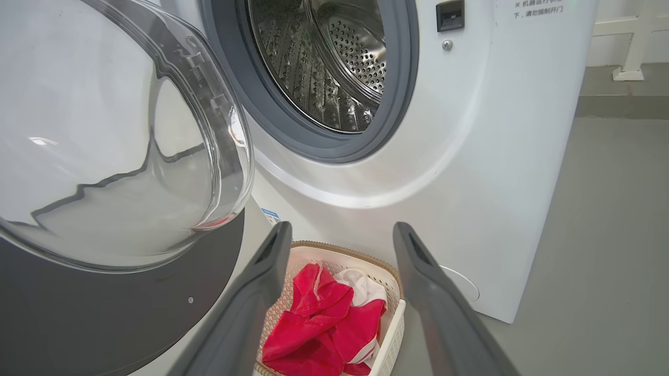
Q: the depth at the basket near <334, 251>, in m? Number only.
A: 0.502
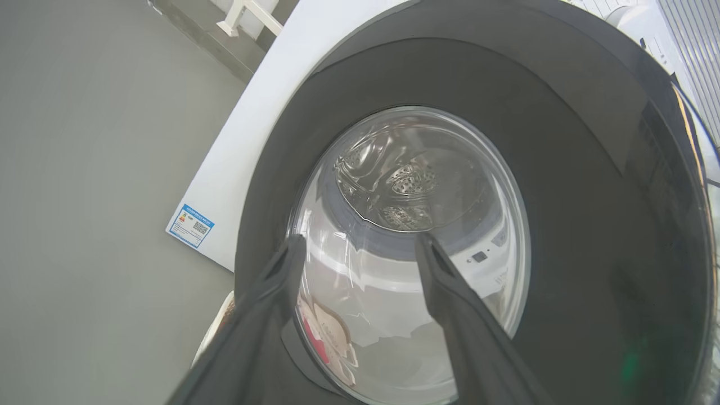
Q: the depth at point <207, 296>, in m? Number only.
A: 0.592
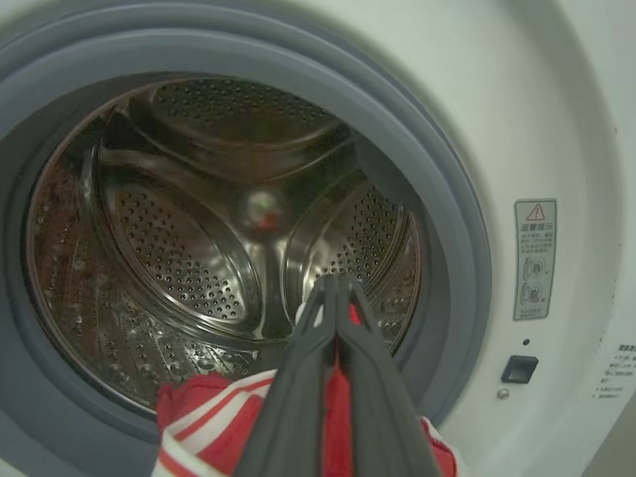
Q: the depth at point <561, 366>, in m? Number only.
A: 0.208
